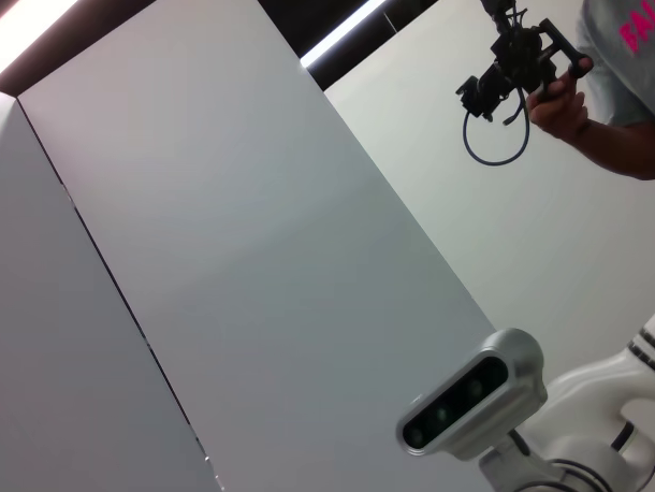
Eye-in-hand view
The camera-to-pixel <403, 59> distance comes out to 3.38 meters.
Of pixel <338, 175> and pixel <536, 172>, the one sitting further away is pixel <536, 172>.
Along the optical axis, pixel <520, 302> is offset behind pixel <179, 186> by 1.68 meters.
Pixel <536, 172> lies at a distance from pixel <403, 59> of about 0.99 meters.
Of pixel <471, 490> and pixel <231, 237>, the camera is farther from pixel <231, 237>.
